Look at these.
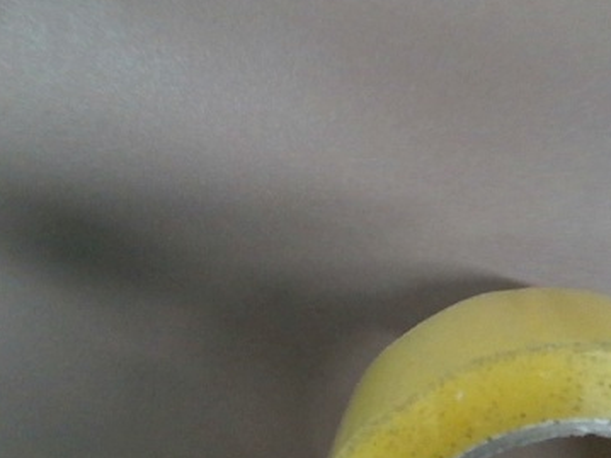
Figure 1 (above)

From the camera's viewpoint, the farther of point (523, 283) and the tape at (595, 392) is point (523, 283).
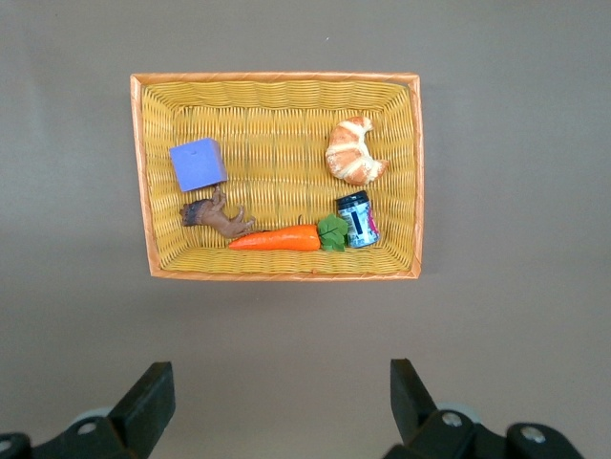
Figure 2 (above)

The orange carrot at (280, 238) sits 55.4 cm from the camera.
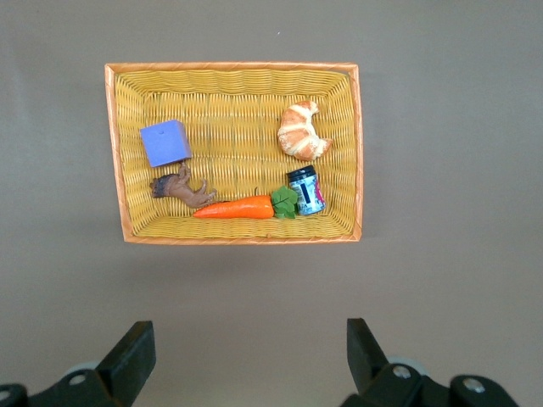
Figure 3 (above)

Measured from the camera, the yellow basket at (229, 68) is 49.3 cm away.
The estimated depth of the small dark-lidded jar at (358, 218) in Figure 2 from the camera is 53.6 cm.
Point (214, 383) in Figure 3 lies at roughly 61.9 cm from the camera.
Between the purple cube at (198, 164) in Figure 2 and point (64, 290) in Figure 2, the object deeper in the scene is point (64, 290) in Figure 2.
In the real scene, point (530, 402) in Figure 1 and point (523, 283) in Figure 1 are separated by 7.2 cm, point to point.
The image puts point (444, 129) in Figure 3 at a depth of 57.6 cm.
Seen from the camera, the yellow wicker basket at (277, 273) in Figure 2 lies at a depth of 53.2 cm.
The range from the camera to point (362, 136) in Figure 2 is 52.7 cm.
